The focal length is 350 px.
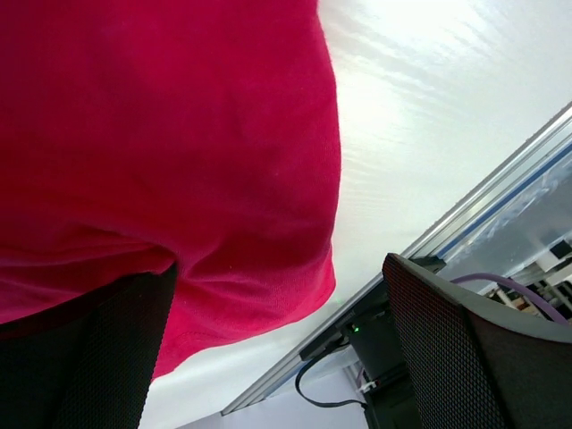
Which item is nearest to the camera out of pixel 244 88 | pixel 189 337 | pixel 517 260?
pixel 244 88

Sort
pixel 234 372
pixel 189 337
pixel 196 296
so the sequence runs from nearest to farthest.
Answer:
pixel 196 296
pixel 189 337
pixel 234 372

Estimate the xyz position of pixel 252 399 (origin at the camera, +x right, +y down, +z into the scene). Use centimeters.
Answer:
(-5.4, 28.8, 54.9)

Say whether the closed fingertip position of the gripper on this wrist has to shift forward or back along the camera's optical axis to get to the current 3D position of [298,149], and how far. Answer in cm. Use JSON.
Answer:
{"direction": "back", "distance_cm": 2.9}

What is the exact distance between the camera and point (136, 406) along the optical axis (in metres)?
0.107

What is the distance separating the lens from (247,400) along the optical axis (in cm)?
54.4

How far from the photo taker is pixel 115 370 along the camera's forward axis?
0.308ft

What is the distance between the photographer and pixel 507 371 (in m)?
0.067

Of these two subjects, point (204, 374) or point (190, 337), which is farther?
point (204, 374)

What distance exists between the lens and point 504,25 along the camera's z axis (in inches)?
5.14

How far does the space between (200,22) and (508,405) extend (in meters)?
0.104

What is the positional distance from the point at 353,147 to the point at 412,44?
45 millimetres

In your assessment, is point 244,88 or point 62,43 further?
point 244,88

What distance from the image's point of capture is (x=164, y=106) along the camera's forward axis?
91 millimetres

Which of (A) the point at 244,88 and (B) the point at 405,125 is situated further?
(B) the point at 405,125

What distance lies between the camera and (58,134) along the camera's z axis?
0.273 ft

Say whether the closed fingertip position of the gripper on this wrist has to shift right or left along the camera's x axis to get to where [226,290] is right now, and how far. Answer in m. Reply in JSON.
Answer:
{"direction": "left", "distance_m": 0.023}

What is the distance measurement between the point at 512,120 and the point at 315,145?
139mm

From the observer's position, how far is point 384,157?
0.167 m

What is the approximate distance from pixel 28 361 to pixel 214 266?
0.256ft

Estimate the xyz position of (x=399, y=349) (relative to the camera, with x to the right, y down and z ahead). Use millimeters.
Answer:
(110, 129, 340)

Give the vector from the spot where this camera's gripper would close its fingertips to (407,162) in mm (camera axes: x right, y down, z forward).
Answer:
(66, -46, 31)

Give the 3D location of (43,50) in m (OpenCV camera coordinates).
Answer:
(-0.050, -0.034, 0.071)

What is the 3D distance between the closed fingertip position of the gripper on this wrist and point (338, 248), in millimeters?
88

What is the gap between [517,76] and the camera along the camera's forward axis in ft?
0.532

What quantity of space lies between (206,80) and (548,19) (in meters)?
0.141
